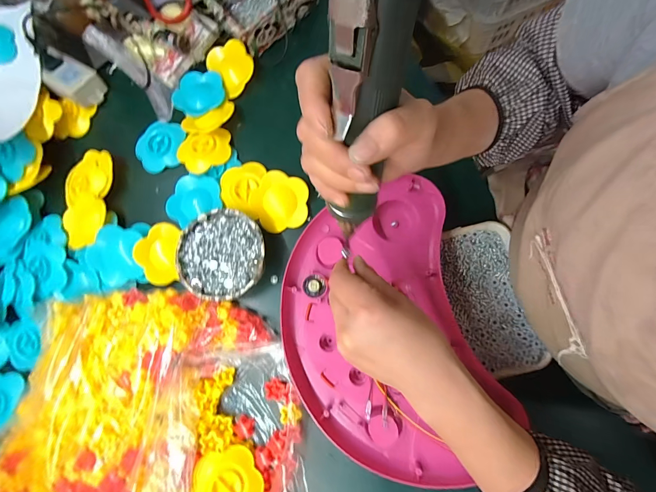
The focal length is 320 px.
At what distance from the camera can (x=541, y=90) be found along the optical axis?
0.938ft

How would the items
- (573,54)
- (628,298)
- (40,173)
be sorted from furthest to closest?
(40,173), (573,54), (628,298)

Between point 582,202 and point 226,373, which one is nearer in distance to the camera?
point 582,202

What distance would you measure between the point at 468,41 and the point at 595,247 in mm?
981

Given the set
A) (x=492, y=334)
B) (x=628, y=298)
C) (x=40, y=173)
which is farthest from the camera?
(x=40, y=173)

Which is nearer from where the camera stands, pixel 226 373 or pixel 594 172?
pixel 594 172

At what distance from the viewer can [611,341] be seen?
0.208 meters

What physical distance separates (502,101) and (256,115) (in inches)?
13.47

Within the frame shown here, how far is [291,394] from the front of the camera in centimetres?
39.3

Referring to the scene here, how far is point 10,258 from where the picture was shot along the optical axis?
451 mm

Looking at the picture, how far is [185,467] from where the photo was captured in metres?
0.351

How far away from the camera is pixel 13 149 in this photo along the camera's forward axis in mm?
454

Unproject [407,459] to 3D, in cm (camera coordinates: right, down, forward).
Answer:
(8.6, 23.3, 34.5)

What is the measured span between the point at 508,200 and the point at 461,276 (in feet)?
0.373

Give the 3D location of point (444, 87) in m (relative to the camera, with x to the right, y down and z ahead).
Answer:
(0.351, -0.476, 0.955)

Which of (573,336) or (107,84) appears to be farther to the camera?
(107,84)

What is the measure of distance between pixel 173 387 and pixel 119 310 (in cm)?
12.5

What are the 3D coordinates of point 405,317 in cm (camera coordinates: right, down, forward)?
(5.9, 5.4, 23.9)

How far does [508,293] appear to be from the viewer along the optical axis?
379 millimetres

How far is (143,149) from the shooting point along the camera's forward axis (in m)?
0.479

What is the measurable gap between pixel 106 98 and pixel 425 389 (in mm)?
630

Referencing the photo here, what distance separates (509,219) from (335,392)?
11.82 inches

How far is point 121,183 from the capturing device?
1.602 ft
